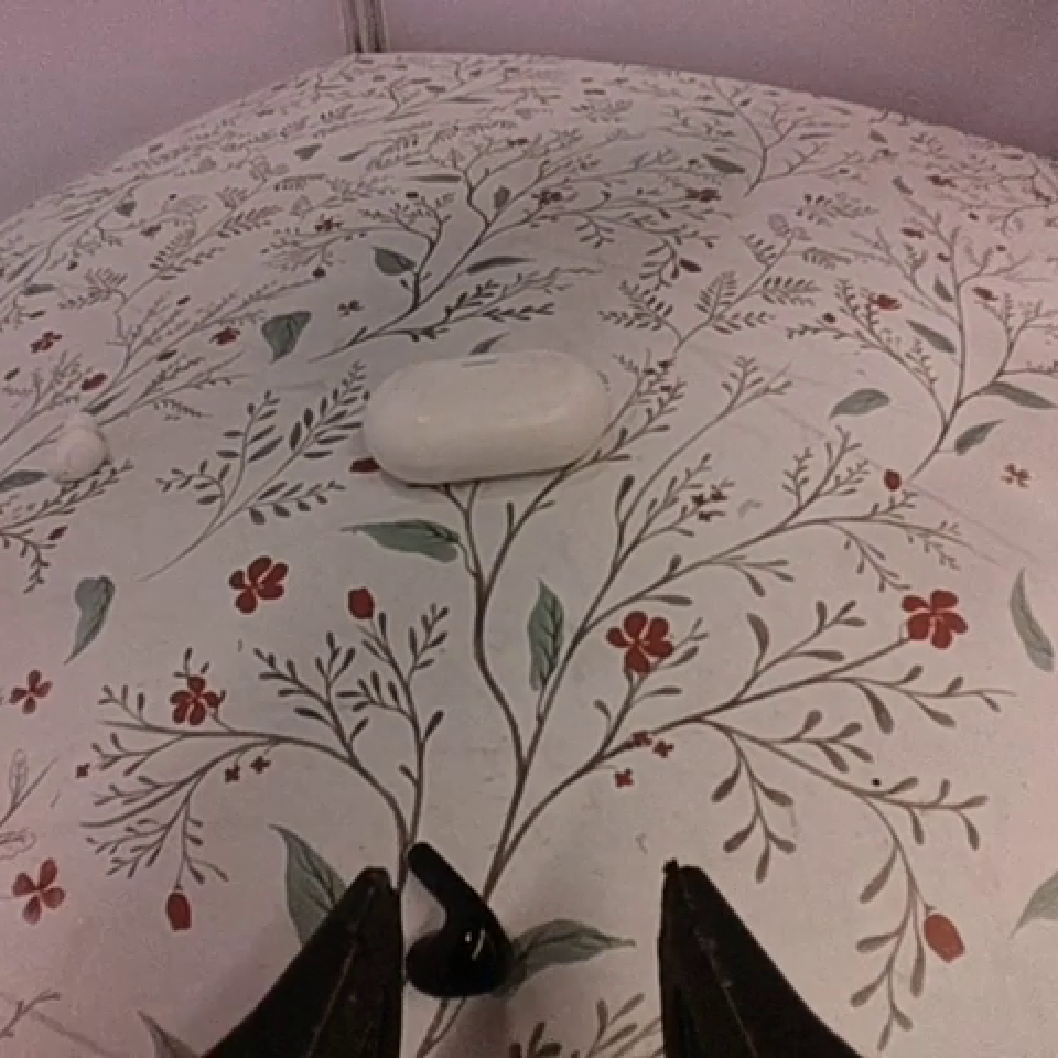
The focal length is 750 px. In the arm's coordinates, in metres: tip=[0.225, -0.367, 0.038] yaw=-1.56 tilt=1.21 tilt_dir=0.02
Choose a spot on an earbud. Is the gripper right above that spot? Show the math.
Earbud: pixel (459, 959)
Going straight down, the gripper lands at: (538, 949)
Gap right in the picture ≈ -0.014 m
Gap up in the picture ≈ -0.002 m
Picture right, in the arm's axes = (cos(yaw), sin(yaw)) = (cos(-1.56), sin(-1.56)) = (0.011, -1.000)
Picture up, in the arm's axes = (-sin(yaw), cos(yaw)) = (1.000, 0.011)
Move = gap right × picture right + gap up × picture up = -0.014 × (0.011, -1.000) + (-0.002) × (1.000, 0.011) = (-0.002, 0.014) m
Goal = tip + move = (0.225, -0.367) + (-0.002, 0.014) = (0.223, -0.353) m
Distance to move = √((-0.002)² + 0.014²) = 0.014 m
Lined up (within 0.02 m)? 0.014 < 0.02, so yes
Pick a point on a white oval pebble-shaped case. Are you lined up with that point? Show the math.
White oval pebble-shaped case: pixel (514, 413)
Going straight down, the gripper lands at: (538, 949)
Gap right in the picture ≈ -0.005 m
Gap up in the picture ≈ 0.125 m
Picture right, in the arm's axes = (cos(yaw), sin(yaw)) = (cos(-1.56), sin(-1.56)) = (0.011, -1.000)
Picture up, in the arm's axes = (-sin(yaw), cos(yaw)) = (1.000, 0.011)
Move = gap right × picture right + gap up × picture up = -0.005 × (0.011, -1.000) + 0.125 × (1.000, 0.011) = (0.125, 0.006) m
Goal = tip + move = (0.225, -0.367) + (0.125, 0.006) = (0.350, -0.361) m
Distance to move = √(0.125² + 0.006²) = 0.125 m
Lined up (within 0.02 m)? 0.125 ≥ 0.02, so no
